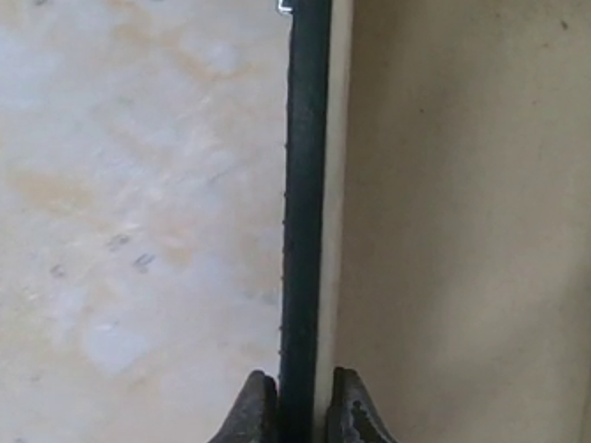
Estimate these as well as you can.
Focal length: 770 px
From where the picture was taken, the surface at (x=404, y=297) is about 0.16 m away.
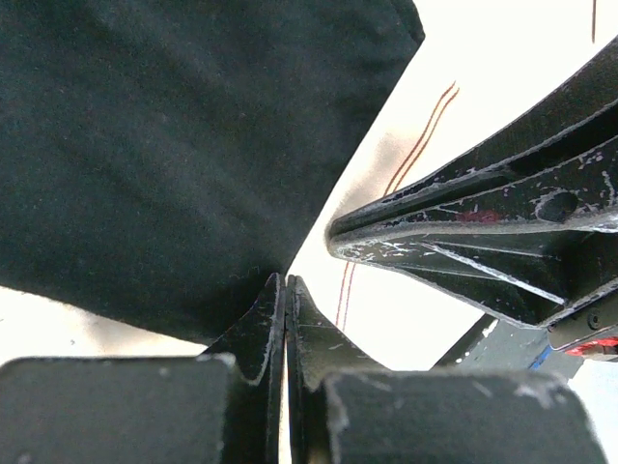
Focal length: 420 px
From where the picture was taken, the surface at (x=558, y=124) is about 0.12 m away.
